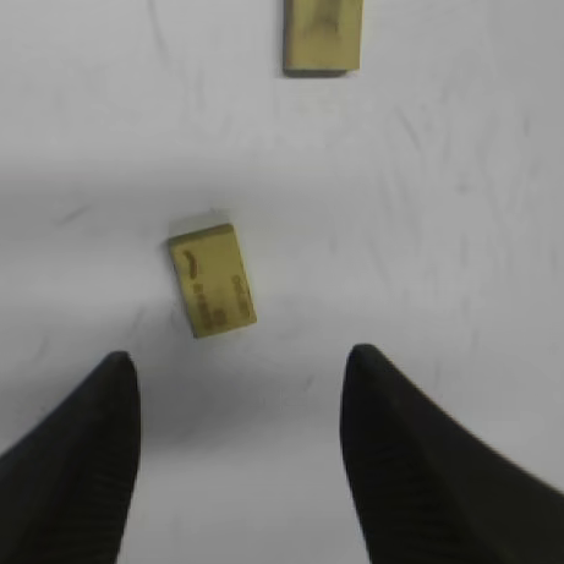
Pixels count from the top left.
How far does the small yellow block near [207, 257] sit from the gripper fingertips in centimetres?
7.2 centimeters
